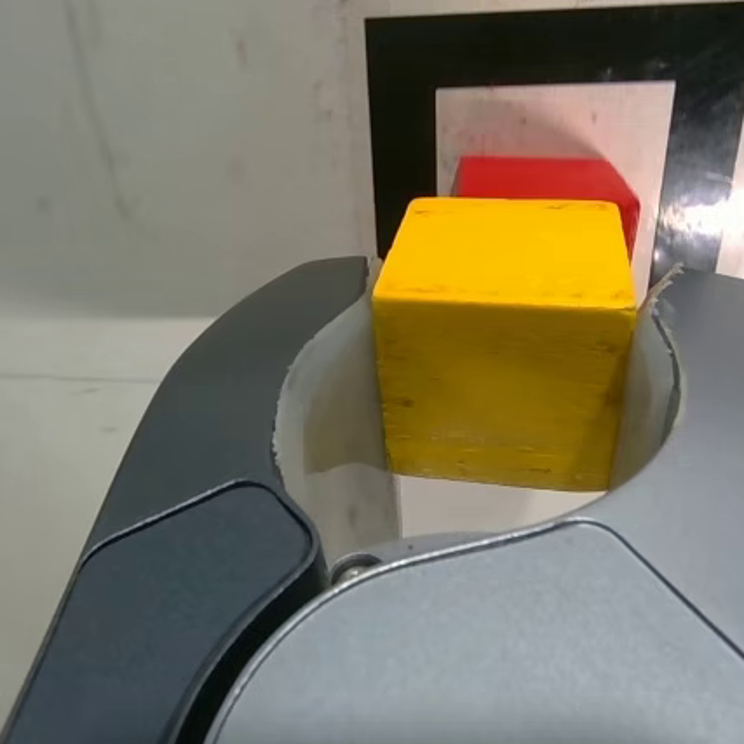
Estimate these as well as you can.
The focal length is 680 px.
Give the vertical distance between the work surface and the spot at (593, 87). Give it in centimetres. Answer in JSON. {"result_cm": 0.0}
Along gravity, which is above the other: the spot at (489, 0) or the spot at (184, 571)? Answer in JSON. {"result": "spot at (184, 571)"}
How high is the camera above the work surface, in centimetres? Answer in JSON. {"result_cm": 18.9}
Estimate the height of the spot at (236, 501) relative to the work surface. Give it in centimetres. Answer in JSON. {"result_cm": 13.5}
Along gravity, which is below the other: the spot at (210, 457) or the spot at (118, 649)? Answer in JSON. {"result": "spot at (210, 457)"}
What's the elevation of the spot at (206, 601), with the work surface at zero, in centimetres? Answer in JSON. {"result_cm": 14.7}
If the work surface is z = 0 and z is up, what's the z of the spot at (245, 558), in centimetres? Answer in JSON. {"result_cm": 14.2}
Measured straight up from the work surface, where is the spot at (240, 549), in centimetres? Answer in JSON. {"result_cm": 14.1}
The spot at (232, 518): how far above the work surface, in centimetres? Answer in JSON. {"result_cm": 13.7}
